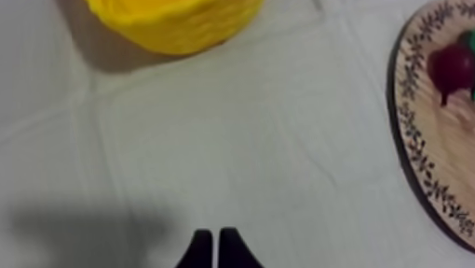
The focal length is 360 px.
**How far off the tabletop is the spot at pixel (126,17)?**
about 11.2cm

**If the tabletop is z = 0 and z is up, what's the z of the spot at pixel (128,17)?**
about 11.2cm

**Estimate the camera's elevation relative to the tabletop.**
about 33.7cm

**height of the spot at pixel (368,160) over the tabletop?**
about 0.0cm

